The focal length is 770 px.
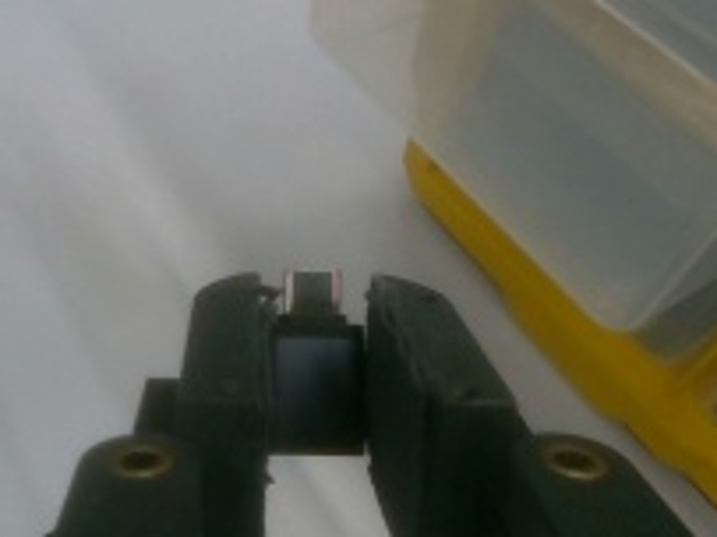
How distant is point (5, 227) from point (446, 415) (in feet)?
0.890

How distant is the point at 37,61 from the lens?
0.355 m

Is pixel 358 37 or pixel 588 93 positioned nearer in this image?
pixel 588 93

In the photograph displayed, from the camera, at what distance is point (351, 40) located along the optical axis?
18.7cm

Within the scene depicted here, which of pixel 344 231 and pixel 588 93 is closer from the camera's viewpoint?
pixel 588 93

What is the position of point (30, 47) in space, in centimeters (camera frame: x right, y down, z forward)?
(-16.1, -10.9, 36.0)

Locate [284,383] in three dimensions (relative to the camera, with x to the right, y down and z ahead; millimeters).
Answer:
(-9, 14, 91)

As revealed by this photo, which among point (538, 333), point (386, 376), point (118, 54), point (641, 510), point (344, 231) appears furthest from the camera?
point (118, 54)

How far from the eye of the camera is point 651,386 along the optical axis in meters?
0.271

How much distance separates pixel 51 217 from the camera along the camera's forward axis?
0.992 ft

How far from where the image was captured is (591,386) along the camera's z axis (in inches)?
11.26

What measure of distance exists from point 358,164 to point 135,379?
0.459 feet

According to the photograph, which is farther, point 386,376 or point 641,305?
point 641,305

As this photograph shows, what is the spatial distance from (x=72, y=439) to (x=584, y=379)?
18.1 cm

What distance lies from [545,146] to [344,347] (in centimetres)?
8.0

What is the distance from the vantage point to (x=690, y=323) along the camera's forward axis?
0.847 ft

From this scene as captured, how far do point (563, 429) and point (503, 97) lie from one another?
16.1cm

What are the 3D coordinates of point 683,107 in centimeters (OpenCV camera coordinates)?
(4.9, -2.5, 12.7)

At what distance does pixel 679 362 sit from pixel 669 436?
0.024 metres

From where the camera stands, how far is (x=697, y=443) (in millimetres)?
262

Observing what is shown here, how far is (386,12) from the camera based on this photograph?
171 mm

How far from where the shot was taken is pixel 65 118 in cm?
33.5

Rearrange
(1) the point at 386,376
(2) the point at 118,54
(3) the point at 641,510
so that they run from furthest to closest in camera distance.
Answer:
(2) the point at 118,54 > (1) the point at 386,376 > (3) the point at 641,510
